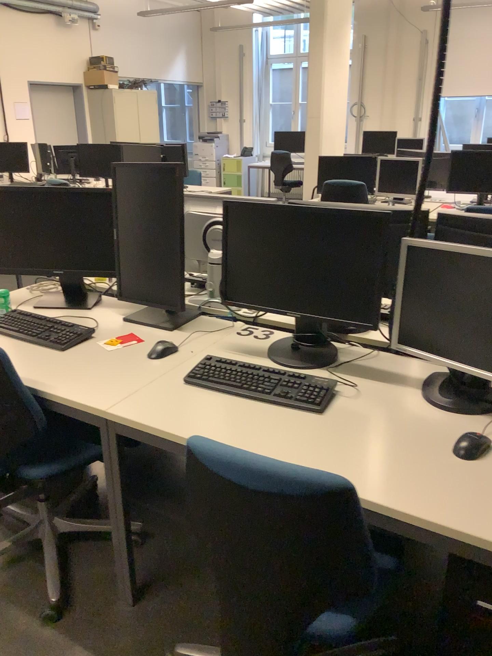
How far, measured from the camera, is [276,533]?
3.35ft

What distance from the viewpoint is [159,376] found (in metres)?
1.75

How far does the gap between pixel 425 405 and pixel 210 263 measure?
1.25m

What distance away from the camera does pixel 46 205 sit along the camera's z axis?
2.30 meters

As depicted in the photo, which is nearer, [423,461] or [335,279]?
[423,461]

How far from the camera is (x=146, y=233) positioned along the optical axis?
214 cm

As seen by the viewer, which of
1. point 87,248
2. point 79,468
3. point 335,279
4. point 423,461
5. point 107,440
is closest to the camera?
point 423,461

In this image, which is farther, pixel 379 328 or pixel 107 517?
pixel 107 517

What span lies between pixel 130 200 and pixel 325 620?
160 centimetres

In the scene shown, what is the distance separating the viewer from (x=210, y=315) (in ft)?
7.48

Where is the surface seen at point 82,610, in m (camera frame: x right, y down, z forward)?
(-0.53, 0.94, 1.77)

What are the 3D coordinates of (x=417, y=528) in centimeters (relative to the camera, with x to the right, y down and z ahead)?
(36, 43, 113)

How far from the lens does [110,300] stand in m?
2.43

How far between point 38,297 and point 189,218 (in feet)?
2.54

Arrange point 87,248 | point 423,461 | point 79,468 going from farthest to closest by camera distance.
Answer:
1. point 87,248
2. point 79,468
3. point 423,461

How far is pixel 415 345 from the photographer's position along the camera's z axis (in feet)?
5.40

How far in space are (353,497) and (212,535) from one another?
31 cm

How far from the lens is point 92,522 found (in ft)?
6.80

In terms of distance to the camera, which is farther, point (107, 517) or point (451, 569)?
point (107, 517)

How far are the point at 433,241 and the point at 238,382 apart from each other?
2.30 feet

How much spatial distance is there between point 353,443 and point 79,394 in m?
0.83

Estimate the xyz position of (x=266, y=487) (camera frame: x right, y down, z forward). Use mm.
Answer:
(39, 299, 984)

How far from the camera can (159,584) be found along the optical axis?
186 cm
